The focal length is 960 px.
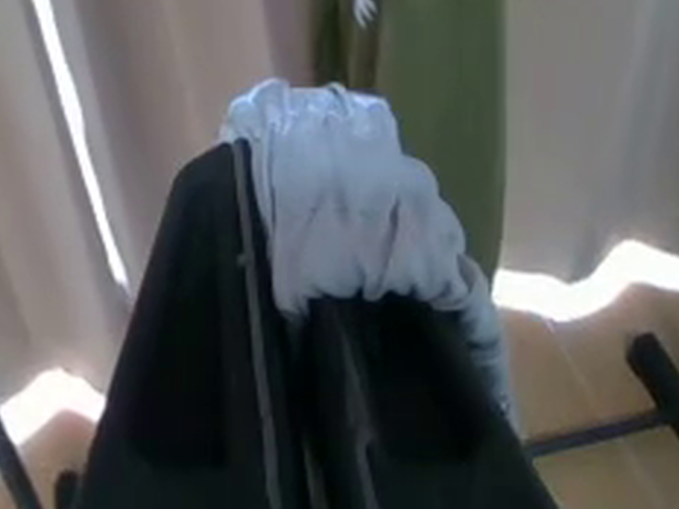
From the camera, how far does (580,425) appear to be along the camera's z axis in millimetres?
1118

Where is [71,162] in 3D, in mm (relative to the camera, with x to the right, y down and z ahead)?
(-246, -85, 847)

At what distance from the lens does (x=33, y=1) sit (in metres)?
0.729

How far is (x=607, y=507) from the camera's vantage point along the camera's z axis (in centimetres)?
106.2

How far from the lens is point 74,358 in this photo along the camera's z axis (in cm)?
103.6

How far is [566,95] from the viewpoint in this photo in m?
0.969

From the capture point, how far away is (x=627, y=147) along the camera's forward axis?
3.428 ft

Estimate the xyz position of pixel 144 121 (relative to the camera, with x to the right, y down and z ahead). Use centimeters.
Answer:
(-17.6, -12.1, 84.0)

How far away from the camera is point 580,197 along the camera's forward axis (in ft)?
3.537

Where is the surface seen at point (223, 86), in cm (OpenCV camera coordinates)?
(-10.6, -15.4, 85.5)

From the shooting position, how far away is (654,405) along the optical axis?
1143mm

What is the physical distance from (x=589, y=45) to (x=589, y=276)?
33.4 cm

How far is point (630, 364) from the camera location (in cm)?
116.9

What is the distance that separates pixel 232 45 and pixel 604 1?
0.344m
